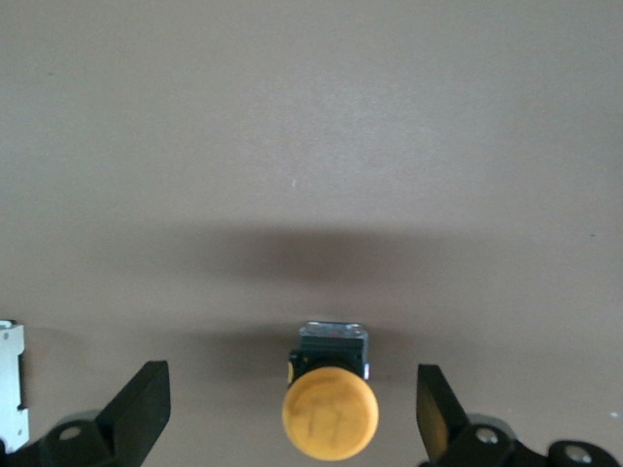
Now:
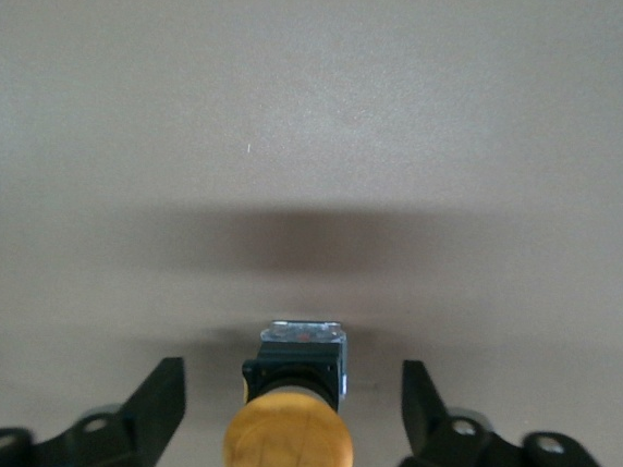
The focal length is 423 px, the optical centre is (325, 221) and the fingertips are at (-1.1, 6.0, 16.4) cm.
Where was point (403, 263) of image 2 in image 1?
[413, 278]
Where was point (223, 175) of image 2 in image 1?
[273, 204]
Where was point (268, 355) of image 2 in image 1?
[308, 346]
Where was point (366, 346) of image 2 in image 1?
[381, 344]
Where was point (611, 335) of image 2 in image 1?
[580, 341]
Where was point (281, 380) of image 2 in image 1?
[322, 362]
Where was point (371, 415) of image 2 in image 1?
[385, 399]
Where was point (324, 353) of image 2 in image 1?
[351, 346]
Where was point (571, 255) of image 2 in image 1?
[548, 275]
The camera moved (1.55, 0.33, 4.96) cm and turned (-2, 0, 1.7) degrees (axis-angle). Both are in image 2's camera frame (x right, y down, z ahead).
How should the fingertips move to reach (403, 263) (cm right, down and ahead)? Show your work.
Same point in image 1: (413, 278)
Lens distortion: small
With the camera's turn undone = (413, 278) rotated by (2, 0, -1.7) degrees = (414, 260)
Disparity in x = 414 − 403 = 11 px
Pixels from centre = 414 − 325 = 89 px
Depth = (focal length × move right − pixels from centre × move ahead) ÷ disparity = (423 × 1.55 − 89 × 4.96) ÷ 11 = (655.65 − 441.44) ÷ 11 = 214.21 ÷ 11 = 19.5 cm
Right of the camera = (x − centre x) × depth ÷ focal length = (403 − 325) × 19.5 ÷ 423 = 3.6 cm
Down from the camera = (y − centre y) × depth ÷ focal length = (263 − 221) × 19.5 ÷ 423 = 1.9 cm
From the fingertips = (right, down, depth) − fingertips = (3.6, 1.9, 19.5) − (-1.1, 6.0, 16.4) = (4.7, -4.1, 3.1) cm
Between the fingers? no
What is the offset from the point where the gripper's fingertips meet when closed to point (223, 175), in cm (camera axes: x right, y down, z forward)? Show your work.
Same point in image 1: (273, 204)
Lens distortion: small
With the camera's turn undone = (273, 204) rotated by (2, 0, -1.7) degrees = (272, 191)
Disparity in x = 272 − 223 = 49 px
Pixels from centre = 272 − 325 = -53 px
Depth = (focal length × move right − pixels from centre × move ahead) ÷ disparity = (423 × 1.55 − (-53) × 4.96) ÷ 49 = (655.65 − (-262.88)) ÷ 49 = 918.53 ÷ 49 = 18.7 cm
Right of the camera = (x − centre x) × depth ÷ focal length = (223 − 325) × 18.7 ÷ 423 = -4.5 cm
Down from the camera = (y − centre y) × depth ÷ focal length = (175 − 221) × 18.7 ÷ 423 = -2.0 cm
From the fingertips = (right, down, depth) − fingertips = (-4.5, -2.0, 18.7) − (-1.1, 6.0, 16.4) = (-3.4, -8.0, 2.3) cm
Between the fingers? no
